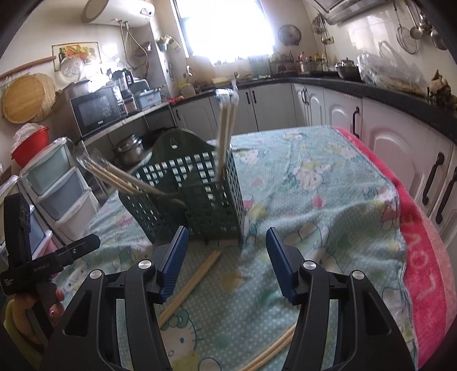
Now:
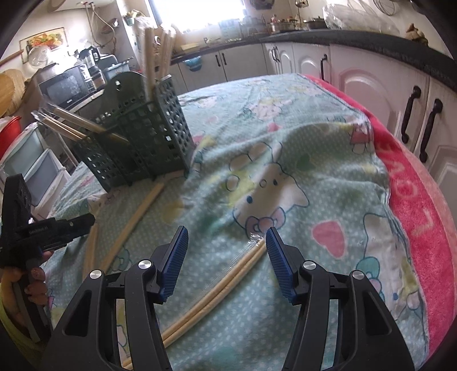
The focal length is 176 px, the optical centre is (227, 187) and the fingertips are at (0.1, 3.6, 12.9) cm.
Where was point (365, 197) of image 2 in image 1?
[387, 275]
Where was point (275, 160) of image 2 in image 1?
[323, 244]
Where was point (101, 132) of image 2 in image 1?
[158, 195]
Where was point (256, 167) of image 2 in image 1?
[307, 249]
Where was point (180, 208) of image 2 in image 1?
[238, 278]
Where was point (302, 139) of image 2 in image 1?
[344, 221]
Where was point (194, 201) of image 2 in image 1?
[251, 273]
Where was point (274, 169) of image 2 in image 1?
[321, 252]
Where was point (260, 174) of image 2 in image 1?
[311, 257]
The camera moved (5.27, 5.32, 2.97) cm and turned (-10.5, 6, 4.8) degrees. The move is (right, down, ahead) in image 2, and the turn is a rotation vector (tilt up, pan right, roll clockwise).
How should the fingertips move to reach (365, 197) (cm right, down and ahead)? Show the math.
Match in image 1: (387, 275)
Lens distortion: too large to triangulate
Depth ≈ 12.8 cm
Right of the camera ≈ 13.1 cm
Down from the camera ≈ 0.9 cm
Offset = (right, down, depth) - fingertips = (13.1, 0.9, 12.8) - (0.1, 3.6, 12.9) = (13.0, -2.7, -0.1) cm
Between the fingers? no
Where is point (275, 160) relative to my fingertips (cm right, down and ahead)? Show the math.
Match in image 1: (323, 244)
Lens distortion: too large to triangulate
Depth ≈ 17.6 cm
Right of the camera ≈ 5.0 cm
Down from the camera ≈ -2.8 cm
Offset = (right, down, depth) - fingertips = (5.0, -2.8, 17.6) - (0.1, 3.6, 12.9) = (4.9, -6.4, 4.7) cm
Between the fingers? no
